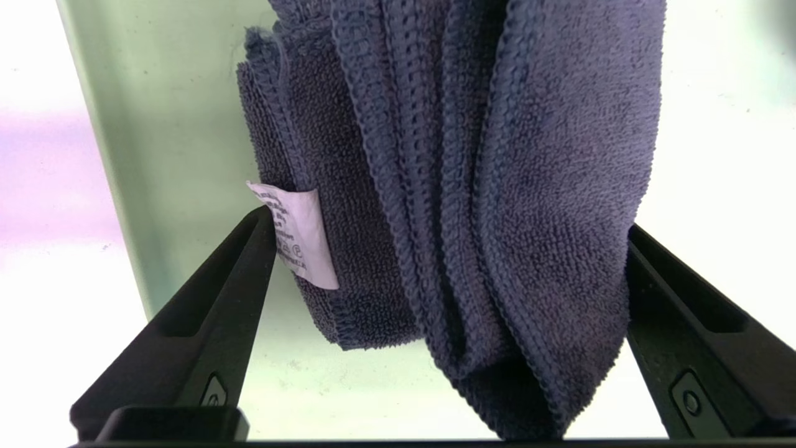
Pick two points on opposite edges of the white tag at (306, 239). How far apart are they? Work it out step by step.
True size ≈ 2.8 cm
Endpoints: (283, 189), (329, 289)
Apparent size = √((329 - 283)² + (289 - 189)²) = 110 px
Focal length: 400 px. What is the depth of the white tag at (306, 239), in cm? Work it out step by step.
Distance from the camera = focal length · true size / apparent size = 400 · 2.8 / 110 = 10.2 cm
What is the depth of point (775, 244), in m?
0.126
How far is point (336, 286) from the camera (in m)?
0.102
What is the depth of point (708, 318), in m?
0.077
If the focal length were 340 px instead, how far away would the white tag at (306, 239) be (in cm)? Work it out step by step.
Distance from the camera = focal length · true size / apparent size = 340 · 2.8 / 110 = 8.7 cm
